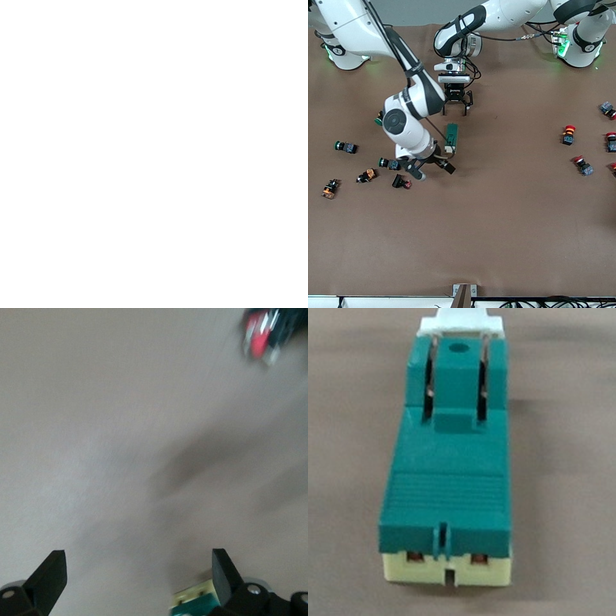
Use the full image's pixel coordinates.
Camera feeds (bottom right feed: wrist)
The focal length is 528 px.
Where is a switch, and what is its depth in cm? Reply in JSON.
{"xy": [451, 486], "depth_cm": 17.9}
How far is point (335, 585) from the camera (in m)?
0.18
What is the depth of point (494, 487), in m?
0.18
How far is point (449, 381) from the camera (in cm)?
20.8
